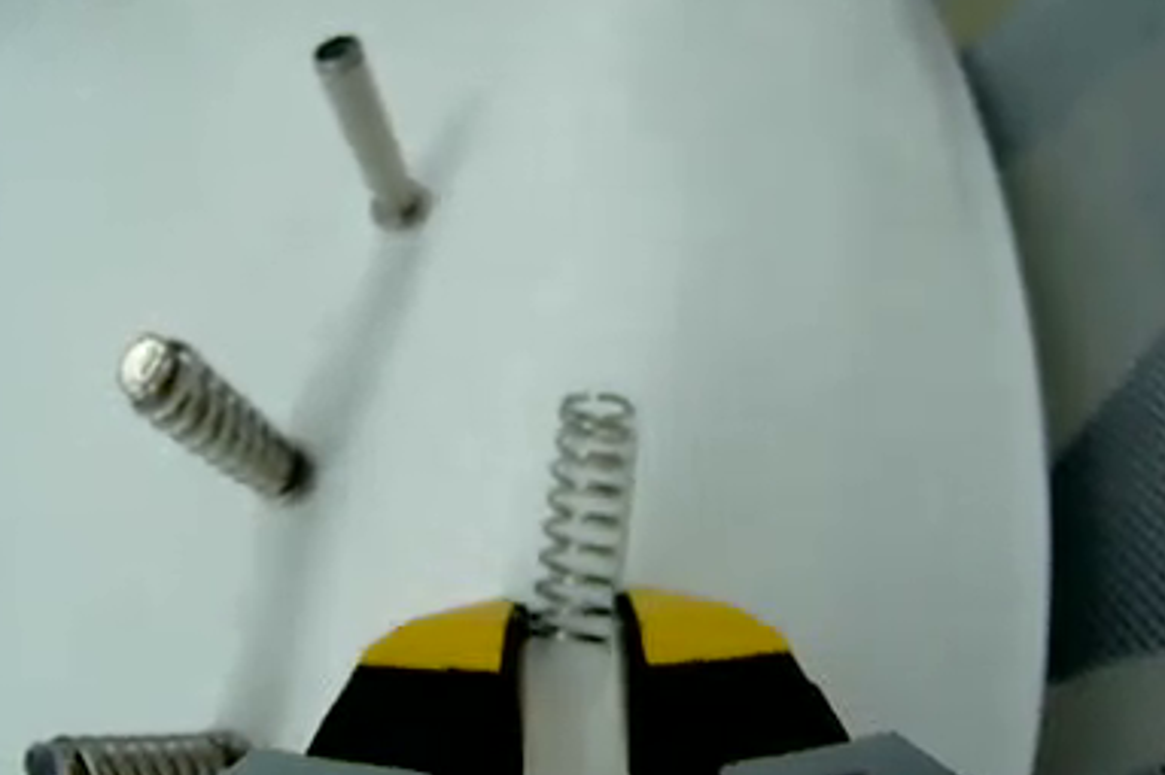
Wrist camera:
1. Teleop here, how wide is the spring located at (x=588, y=496) so I can set the jaws?
0.7 inches
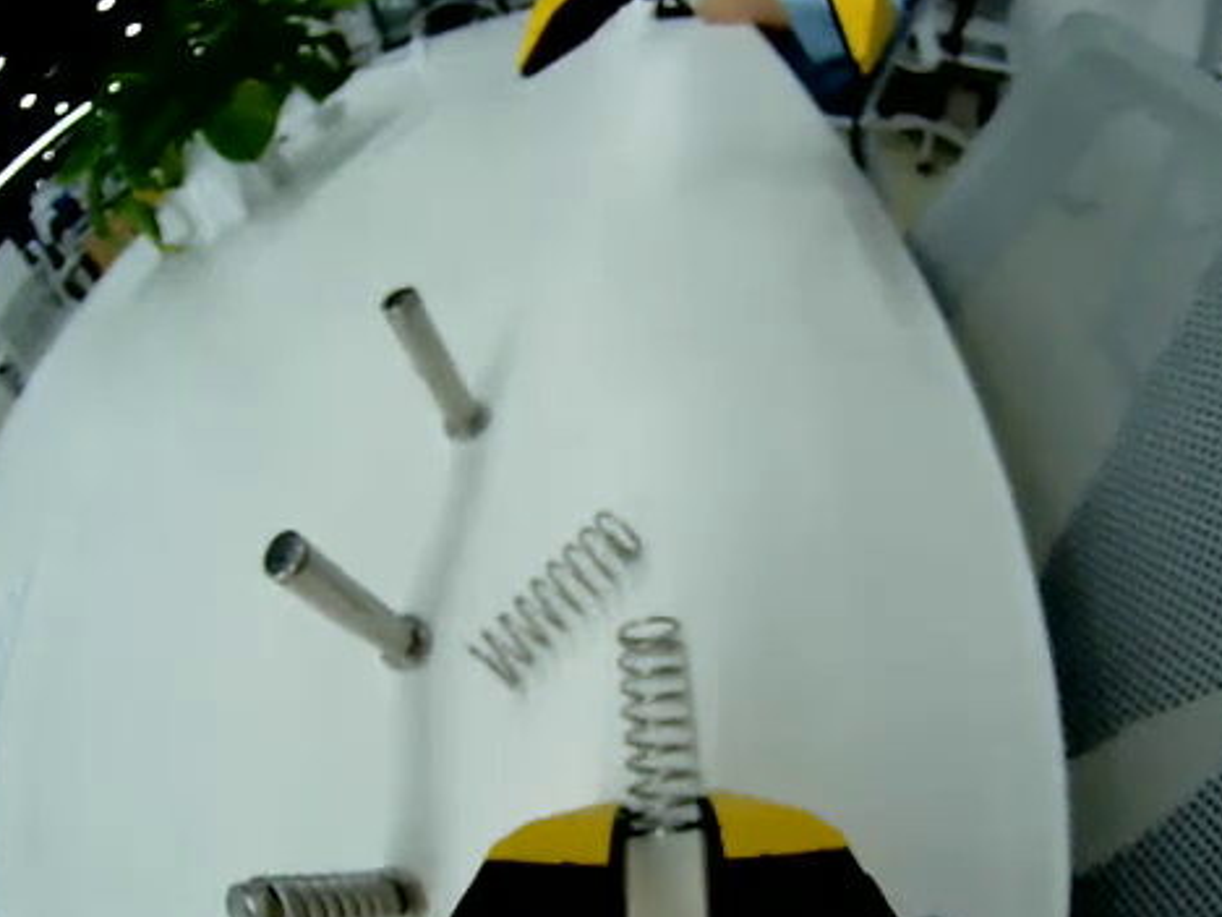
2. Teleop here, how wide is the thin steel coil spring located at (x=661, y=735) so I can set the jaws?
0.6 inches
